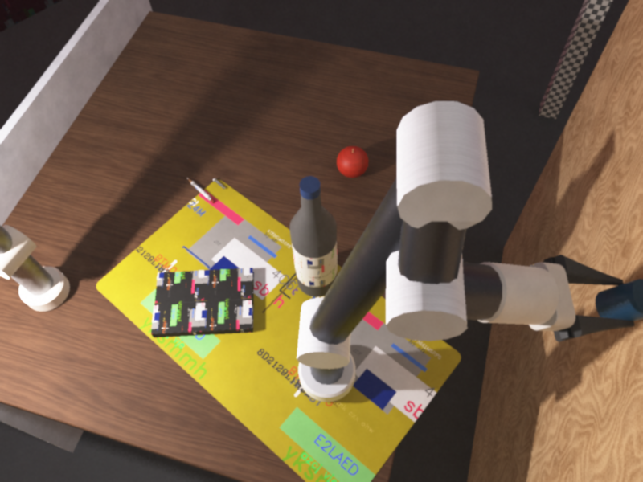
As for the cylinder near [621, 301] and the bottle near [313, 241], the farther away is the bottle.
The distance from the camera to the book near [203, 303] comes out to 1.02m.
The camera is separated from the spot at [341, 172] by 1.16m.
